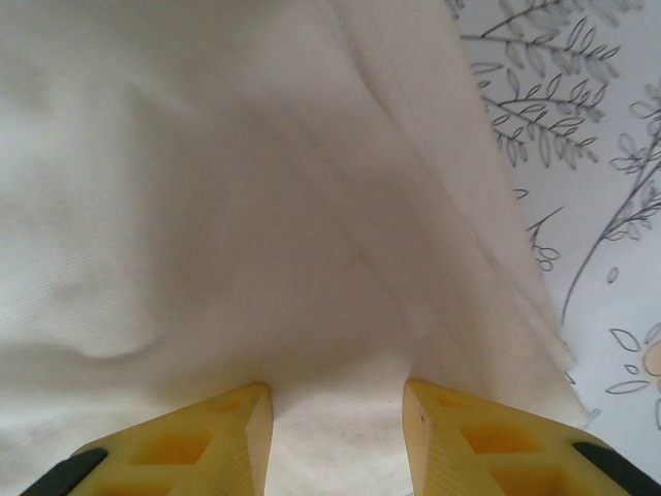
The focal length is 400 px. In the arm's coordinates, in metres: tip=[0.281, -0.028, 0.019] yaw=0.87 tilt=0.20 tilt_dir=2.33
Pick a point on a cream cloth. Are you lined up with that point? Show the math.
Cream cloth: at (251, 191)
Spot straight below the gripper: (337, 378)
Offset right in the picture ≈ -0.019 m
Offset up in the picture ≈ 0.048 m
Picture right, in the arm's axes = (cos(yaw), sin(yaw)) = (cos(0.87), sin(0.87)) = (0.645, 0.764)
Picture up, in the arm's axes = (-sin(yaw), cos(yaw)) = (-0.764, 0.645)
Move = offset right × picture right + offset up × picture up = -0.019 × (0.645, 0.764) + 0.048 × (-0.764, 0.645) = (-0.049, 0.016) m
Target = tip + move = (0.281, -0.028) + (-0.049, 0.016) = (0.232, -0.012) m
Length of the move = √((-0.049)² + 0.016²) = 0.052 m
Lined up (within 0.02 m)? 0.052 ≥ 0.02, so no
